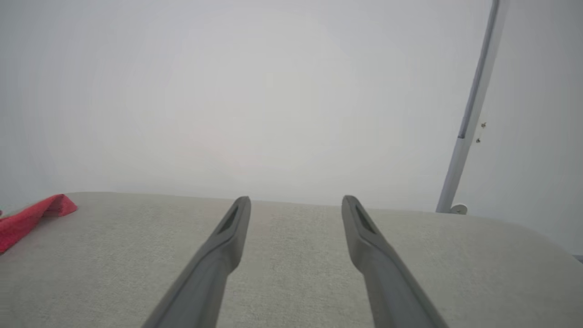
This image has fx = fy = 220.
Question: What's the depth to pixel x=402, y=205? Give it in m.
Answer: 0.558

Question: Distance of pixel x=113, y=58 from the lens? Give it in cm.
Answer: 51.1

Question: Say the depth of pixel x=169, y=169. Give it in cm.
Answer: 61.1

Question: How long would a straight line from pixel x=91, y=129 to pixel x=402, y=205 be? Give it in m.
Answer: 0.844

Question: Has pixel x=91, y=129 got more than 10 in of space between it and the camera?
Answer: Yes

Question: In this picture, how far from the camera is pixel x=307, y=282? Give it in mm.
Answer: 270

